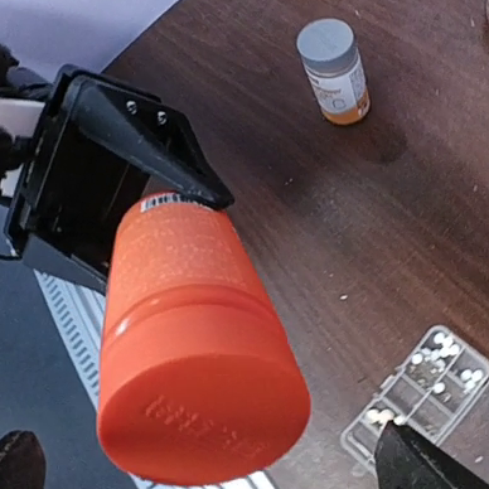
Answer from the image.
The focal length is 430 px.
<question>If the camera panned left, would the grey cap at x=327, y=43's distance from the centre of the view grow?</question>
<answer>yes</answer>
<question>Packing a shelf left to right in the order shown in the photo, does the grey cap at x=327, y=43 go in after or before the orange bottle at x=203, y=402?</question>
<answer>after</answer>
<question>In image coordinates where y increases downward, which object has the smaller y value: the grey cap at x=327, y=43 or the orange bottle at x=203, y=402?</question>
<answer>the grey cap</answer>
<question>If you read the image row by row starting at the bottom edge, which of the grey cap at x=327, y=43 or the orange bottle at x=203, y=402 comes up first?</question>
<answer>the orange bottle</answer>
